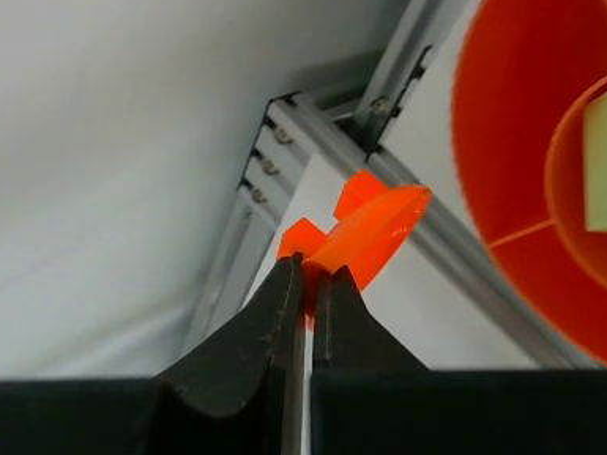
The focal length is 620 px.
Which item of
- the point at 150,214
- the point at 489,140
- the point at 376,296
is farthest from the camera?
the point at 150,214

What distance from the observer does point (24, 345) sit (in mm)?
447

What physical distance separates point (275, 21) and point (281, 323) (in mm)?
291

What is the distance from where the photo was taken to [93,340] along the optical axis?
51.6cm

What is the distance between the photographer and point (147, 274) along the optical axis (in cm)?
49.0

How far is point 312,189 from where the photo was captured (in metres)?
0.391

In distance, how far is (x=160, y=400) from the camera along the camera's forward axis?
0.127ft

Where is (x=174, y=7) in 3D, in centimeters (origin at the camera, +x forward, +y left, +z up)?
(30.1, 6.3, 10.8)

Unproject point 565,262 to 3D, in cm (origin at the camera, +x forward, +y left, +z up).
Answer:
(20.0, -8.7, -1.1)

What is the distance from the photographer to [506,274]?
0.202m

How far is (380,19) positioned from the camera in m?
0.418

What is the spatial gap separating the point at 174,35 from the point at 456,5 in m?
0.148

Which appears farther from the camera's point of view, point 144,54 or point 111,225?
point 111,225

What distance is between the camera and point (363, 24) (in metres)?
0.411

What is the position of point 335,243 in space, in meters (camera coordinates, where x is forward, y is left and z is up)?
(0.139, -0.007, -0.003)

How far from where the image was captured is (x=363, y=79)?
1.450 feet

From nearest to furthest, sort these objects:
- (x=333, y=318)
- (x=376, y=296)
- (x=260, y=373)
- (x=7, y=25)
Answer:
1. (x=260, y=373)
2. (x=333, y=318)
3. (x=7, y=25)
4. (x=376, y=296)

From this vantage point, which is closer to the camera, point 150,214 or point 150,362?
point 150,214

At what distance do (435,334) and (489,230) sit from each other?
0.558ft

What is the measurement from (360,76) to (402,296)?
171mm

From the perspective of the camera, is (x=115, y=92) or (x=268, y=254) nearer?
(x=115, y=92)

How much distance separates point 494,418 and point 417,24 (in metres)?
0.351

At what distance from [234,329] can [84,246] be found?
0.332 metres
